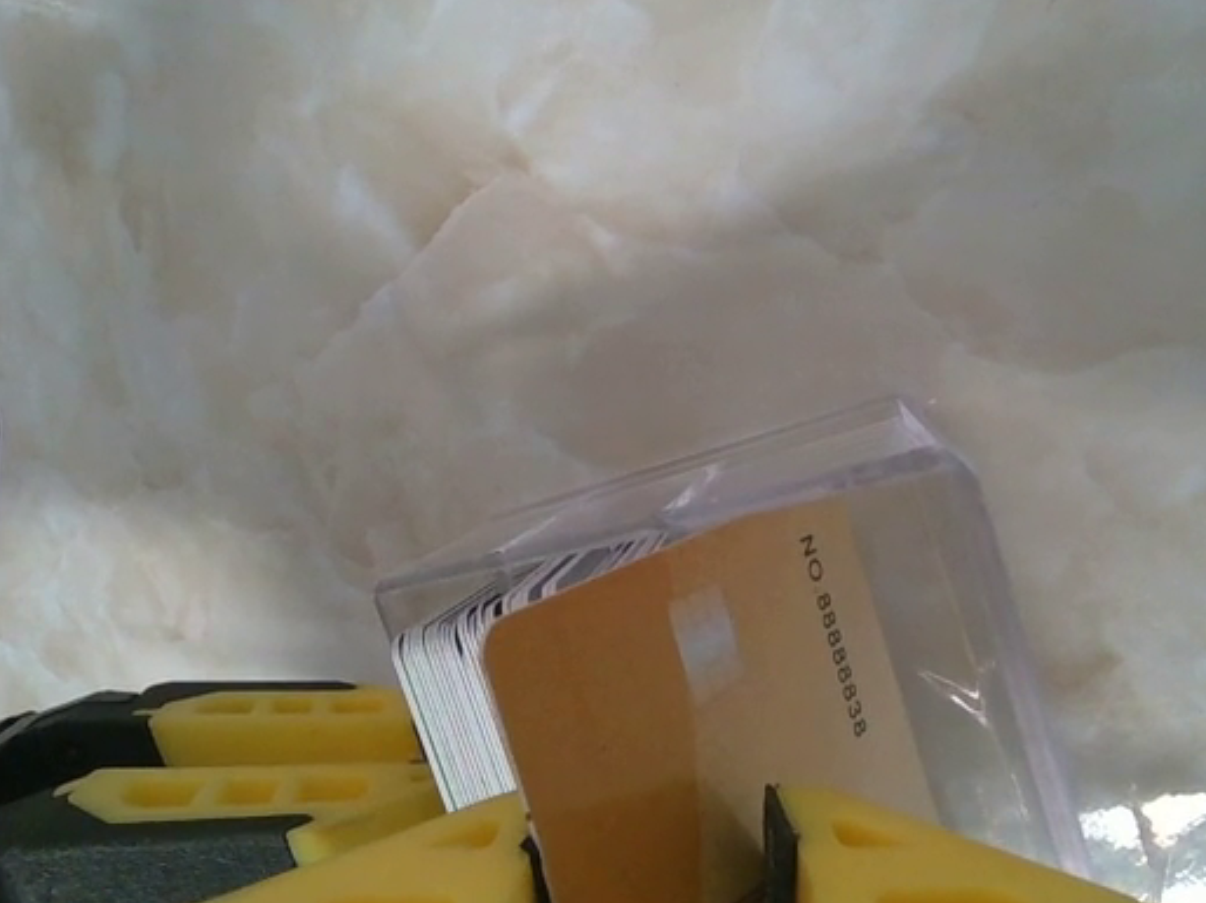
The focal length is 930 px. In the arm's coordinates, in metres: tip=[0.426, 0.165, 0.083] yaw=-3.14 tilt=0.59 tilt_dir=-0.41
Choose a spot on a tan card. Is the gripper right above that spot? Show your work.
Tan card: at (714, 671)
Where the gripper would land: (670, 832)
Gap right in the image ≈ 0.002 m
Gap up in the image ≈ 0.016 m
Image right, in the arm's axes = (cos(yaw), sin(yaw)) = (cos(-3.14), sin(-3.14)) = (-1.000, -0.002)
Image up, in the arm's axes = (-sin(yaw), cos(yaw)) = (0.002, -1.000)
Move = gap right · image right + gap up · image up = 0.002 · (-1.000, -0.002) + 0.016 · (0.002, -1.000) = (-0.002, -0.016) m
Target = tip + move = (0.426, 0.165) + (-0.002, -0.016) = (0.424, 0.149) m
Length of the move = √((-0.002)² + (-0.016)²) = 0.016 m
Lined up (within 0.02 m)? 0.016 < 0.02, so yes
